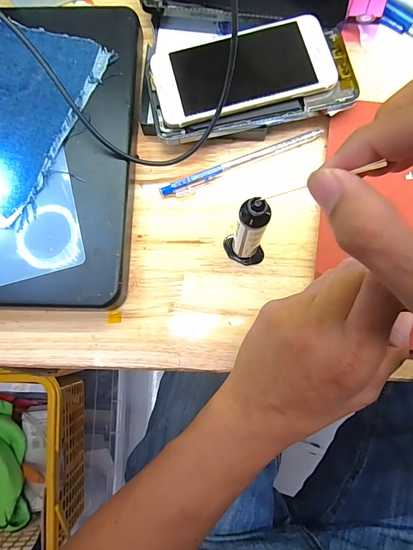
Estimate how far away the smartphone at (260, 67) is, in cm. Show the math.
Edge pixels: (156, 91), (329, 49)
Physical size across the line of sight: about 13.8 cm
Size in pixels = sqrt((329 - 156)^2 + (91 - 49)^2) = 178 px
Focal length: about 340 px
Distance from the camera = focal length * physical size / size in pixels = 340 * 13.8 / 178 = 26.4 cm
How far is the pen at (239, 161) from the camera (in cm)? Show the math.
Edge pixels: (159, 194), (324, 130)
Physical size across the line of sight: about 14.3 cm
Size in pixels = sqrt((324 - 159)^2 + (194 - 130)^2) = 177 px
Distance from the camera = focal length * physical size / size in pixels = 340 * 14.3 / 177 = 27.5 cm
